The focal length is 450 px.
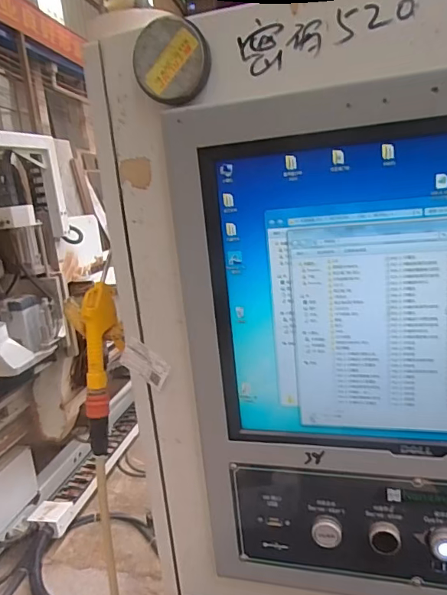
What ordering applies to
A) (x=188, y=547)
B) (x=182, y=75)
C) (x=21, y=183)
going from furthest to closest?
(x=21, y=183) → (x=188, y=547) → (x=182, y=75)

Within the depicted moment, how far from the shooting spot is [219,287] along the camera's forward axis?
43.7cm

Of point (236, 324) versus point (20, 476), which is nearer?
point (236, 324)

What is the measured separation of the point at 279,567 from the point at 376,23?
53.3 centimetres

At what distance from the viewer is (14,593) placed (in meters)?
1.852

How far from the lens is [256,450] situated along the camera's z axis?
0.472 m

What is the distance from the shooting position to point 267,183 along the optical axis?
15.84 inches

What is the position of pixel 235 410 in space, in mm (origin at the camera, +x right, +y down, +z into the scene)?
(12, 117, 469)

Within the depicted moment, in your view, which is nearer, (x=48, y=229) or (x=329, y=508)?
(x=329, y=508)

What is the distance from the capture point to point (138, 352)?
499 millimetres

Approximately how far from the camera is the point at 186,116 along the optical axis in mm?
394

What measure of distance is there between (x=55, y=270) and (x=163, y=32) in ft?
5.809

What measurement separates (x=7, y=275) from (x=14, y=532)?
1203 millimetres

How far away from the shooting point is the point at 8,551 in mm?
2041

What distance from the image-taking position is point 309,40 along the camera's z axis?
0.369 m

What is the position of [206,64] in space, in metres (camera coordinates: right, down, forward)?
(-0.015, -0.198, 0.384)

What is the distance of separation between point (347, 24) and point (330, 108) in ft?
0.211

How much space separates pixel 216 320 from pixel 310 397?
12.0 centimetres

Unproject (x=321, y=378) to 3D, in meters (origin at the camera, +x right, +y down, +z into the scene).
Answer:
(0.095, 0.078, 0.437)

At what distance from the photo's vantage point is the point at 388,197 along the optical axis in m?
0.377

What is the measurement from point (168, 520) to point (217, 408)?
0.606ft

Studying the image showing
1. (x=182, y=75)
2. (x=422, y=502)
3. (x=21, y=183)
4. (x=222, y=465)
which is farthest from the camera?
(x=21, y=183)

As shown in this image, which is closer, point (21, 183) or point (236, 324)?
point (236, 324)
